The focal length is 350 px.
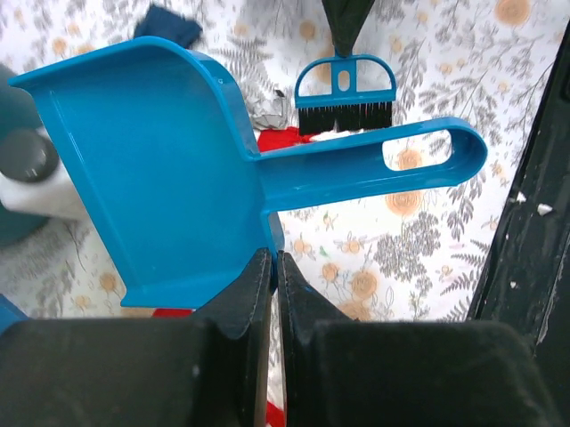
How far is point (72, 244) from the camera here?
15.80 inches

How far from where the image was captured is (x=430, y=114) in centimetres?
39.7

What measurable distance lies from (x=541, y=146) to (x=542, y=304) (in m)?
0.176

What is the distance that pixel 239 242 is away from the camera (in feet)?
0.559

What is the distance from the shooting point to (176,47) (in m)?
0.121

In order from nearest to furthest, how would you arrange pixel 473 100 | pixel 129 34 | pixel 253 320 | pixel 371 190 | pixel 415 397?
pixel 415 397, pixel 253 320, pixel 371 190, pixel 473 100, pixel 129 34

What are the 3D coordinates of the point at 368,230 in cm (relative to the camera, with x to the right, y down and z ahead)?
(10.0, 1.6, 38.8)

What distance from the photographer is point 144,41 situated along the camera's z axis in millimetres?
120

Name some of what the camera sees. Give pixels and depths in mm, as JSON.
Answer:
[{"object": "brush", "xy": [364, 84], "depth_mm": 404}, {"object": "dustpan", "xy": [160, 169], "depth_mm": 163}]

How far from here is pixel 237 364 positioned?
0.048m

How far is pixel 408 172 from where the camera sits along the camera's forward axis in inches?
4.71

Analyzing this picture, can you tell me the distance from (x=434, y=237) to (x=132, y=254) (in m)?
0.319

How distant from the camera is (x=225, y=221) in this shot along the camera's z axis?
16.7 centimetres

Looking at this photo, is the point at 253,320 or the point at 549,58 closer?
the point at 253,320

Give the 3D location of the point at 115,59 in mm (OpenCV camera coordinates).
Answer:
(-63, -61, 134)

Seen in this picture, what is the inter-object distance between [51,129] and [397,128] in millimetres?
154

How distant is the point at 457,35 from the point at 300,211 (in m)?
0.278

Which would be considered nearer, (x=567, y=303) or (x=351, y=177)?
(x=351, y=177)
